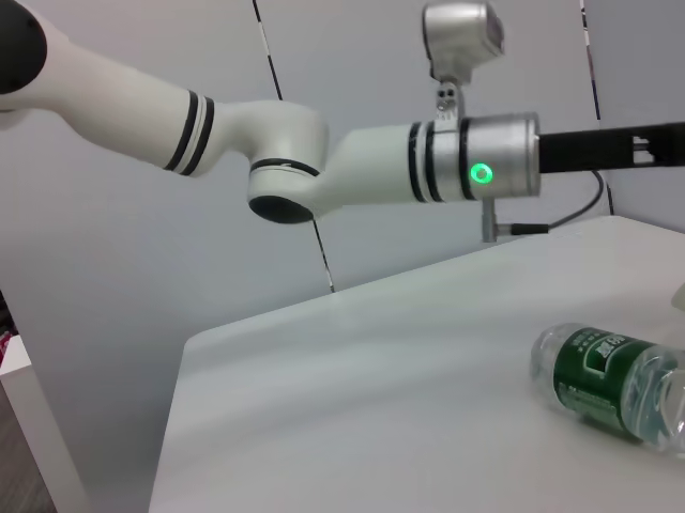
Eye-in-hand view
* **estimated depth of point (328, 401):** 22 inches.
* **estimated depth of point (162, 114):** 19 inches.
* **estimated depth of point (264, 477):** 19 inches.
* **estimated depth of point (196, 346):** 31 inches.
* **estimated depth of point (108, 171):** 31 inches.
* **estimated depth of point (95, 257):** 32 inches.
